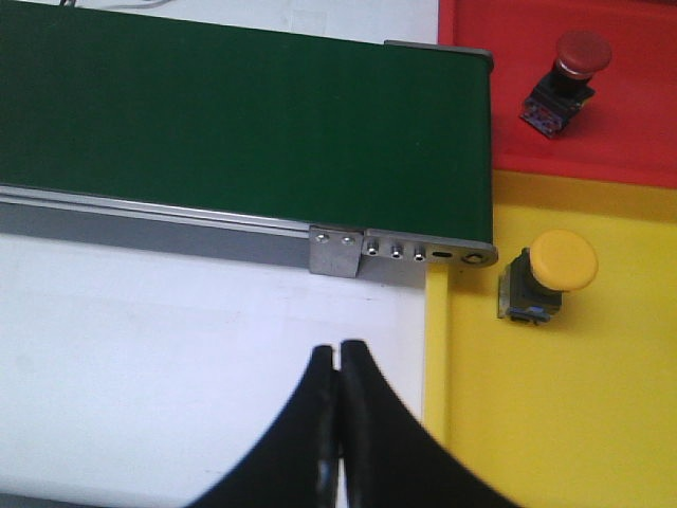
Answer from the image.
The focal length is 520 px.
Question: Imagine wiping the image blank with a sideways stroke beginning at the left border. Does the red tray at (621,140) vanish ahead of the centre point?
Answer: No.

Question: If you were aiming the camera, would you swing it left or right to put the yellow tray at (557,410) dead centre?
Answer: Right.

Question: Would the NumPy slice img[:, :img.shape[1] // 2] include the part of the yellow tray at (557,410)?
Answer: No.

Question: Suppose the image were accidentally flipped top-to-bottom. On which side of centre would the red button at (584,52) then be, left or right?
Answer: Right.

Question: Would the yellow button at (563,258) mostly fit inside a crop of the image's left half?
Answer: No.

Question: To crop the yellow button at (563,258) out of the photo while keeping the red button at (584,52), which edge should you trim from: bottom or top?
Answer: Bottom.

